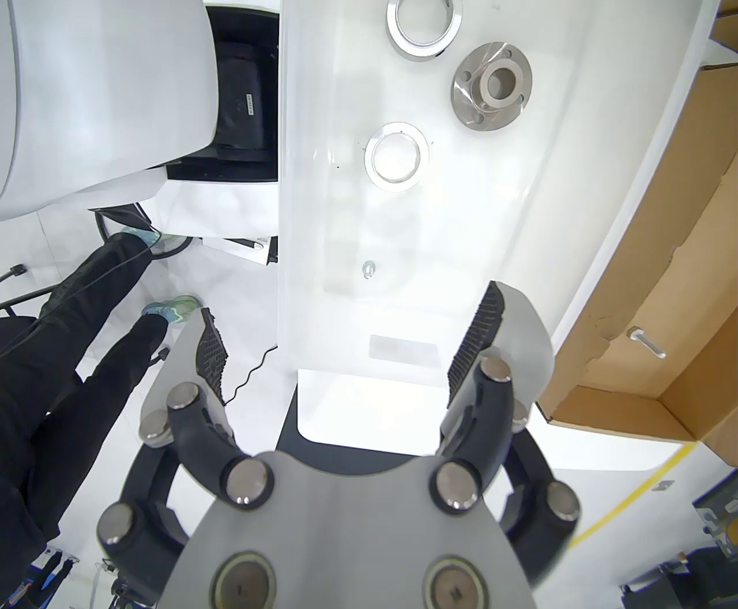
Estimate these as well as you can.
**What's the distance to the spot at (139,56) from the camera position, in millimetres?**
It's roughly 164 mm from the lens.

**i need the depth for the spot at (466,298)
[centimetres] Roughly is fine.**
The spot at (466,298) sits about 28 cm away.

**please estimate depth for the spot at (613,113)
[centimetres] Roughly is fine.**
Estimated at 19 cm.

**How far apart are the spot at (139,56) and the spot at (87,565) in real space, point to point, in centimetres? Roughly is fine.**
The distance is about 502 cm.

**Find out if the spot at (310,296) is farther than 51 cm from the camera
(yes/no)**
No

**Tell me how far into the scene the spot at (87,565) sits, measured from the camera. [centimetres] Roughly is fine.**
Its depth is about 276 cm.

